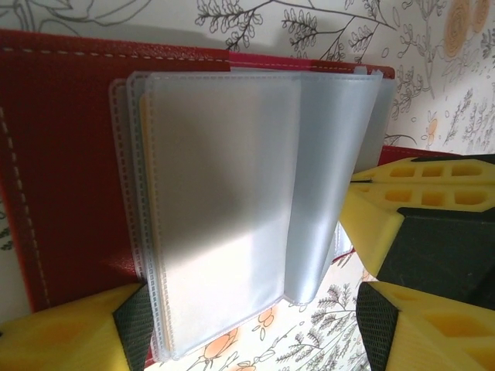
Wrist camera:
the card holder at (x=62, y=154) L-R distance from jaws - 0.044 m left.
